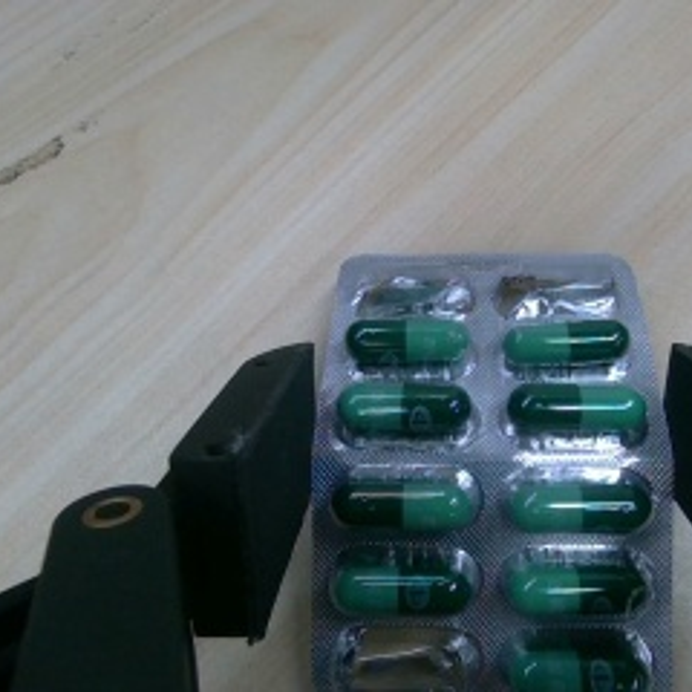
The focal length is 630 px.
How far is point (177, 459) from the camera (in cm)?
6.7
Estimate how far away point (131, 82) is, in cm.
15.7
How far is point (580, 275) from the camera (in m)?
0.10
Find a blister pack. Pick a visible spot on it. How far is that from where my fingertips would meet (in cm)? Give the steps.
Where the fingertips would meet: pixel (492, 382), depth: about 11.2 cm
Blister pack: pixel (491, 465), depth: about 8.5 cm
Forward = object depth - fingertip depth = 8.5 - 11.2 = -2.7 cm
Right of the fingertips: about -0.3 cm
Down from the fingertips: about 1.0 cm
Straight-line distance = sqrt(forward^2 + right^2 + down^2) = sqrt((-2.7)^2 + (-0.3)^2 + 1.0^2) = 2.9 cm
